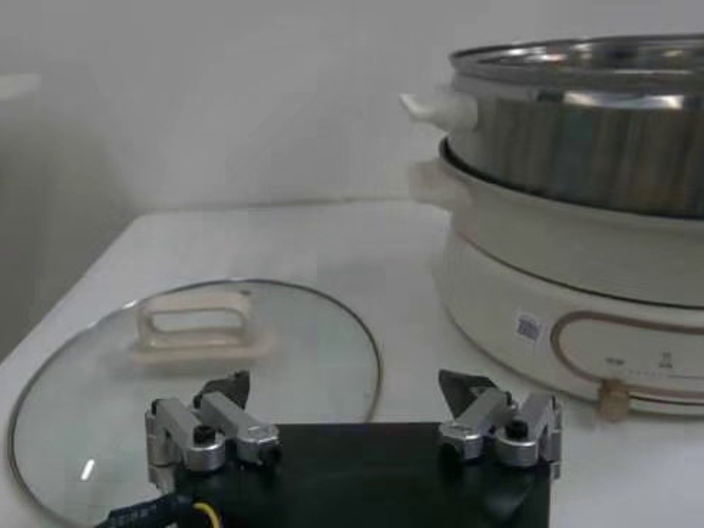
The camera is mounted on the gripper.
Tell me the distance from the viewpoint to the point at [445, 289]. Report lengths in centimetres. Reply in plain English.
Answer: It's roughly 43.5 cm from the lens.
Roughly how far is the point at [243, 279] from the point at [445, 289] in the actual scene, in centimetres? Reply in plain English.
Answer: Best guess: 21.6 cm.
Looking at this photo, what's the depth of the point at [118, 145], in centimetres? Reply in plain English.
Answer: 66.4 cm, roughly.
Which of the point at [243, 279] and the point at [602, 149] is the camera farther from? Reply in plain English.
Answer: The point at [243, 279] is the more distant one.
